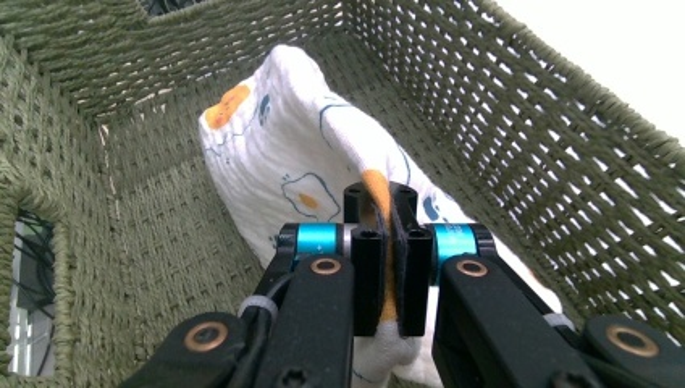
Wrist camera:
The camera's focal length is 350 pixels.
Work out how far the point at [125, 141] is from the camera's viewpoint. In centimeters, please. 29.3
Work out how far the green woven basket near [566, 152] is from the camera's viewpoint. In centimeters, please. 17.2
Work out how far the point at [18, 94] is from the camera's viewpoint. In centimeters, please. 20.4
